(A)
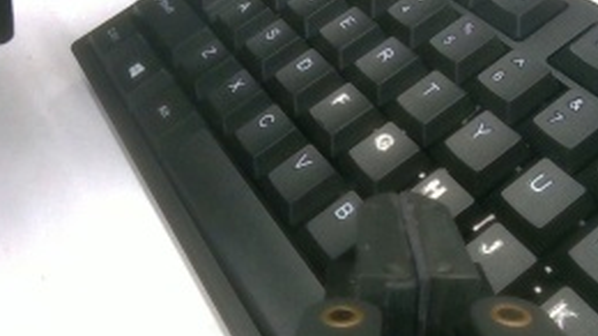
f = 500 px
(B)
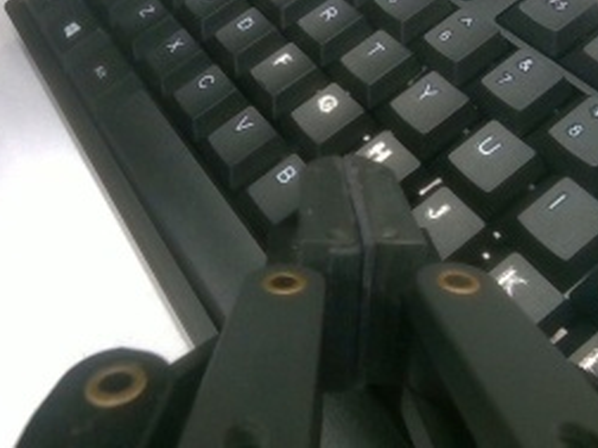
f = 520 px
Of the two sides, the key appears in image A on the right.
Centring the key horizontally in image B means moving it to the left.
